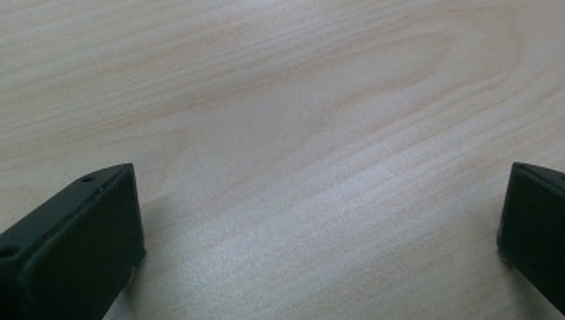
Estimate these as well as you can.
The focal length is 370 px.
- how far apart the surface at (519, 225) and the surface at (497, 19)
Reply in plain English.
- Looks like 102mm.
- Is it the surface at (519, 225) or the surface at (150, 142) that's closer to the camera? Reply in plain English.
- The surface at (519, 225), by the look of it.
- How far from the surface at (150, 142) is the surface at (290, 242)? Reply in plain English.
- Around 55mm.
- Camera-to-surface at (85, 188) range? Reply in plain English.
- About 72mm.
- which of the surface at (254, 74) and the surface at (290, 242) does the camera see from farther away
Reply in plain English.
- It would be the surface at (254, 74).
- Depth reading at the surface at (475, 24)? Reply in plain English.
- Somewhere near 145mm.
- Find the depth of the surface at (497, 19). Reply in plain English.
- That's 147mm.
- Distance, the surface at (475, 24) to the surface at (85, 188)? Reply in plain English.
- 149mm or so.
